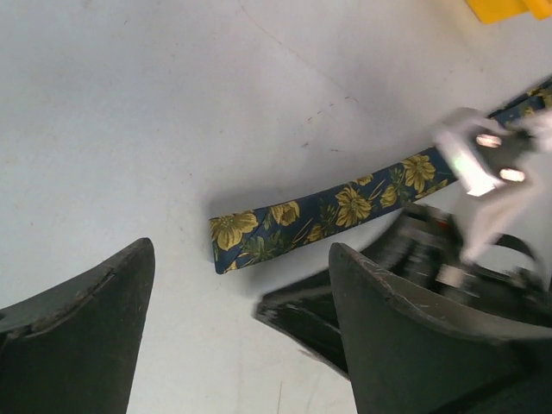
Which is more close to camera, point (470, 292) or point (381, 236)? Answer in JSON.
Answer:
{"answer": "point (470, 292)"}
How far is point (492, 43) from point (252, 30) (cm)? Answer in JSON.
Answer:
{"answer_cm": 33}
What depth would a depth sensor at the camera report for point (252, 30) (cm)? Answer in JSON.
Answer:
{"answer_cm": 27}
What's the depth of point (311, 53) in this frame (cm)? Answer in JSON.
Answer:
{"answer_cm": 30}
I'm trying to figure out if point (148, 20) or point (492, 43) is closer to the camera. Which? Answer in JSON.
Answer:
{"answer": "point (148, 20)"}
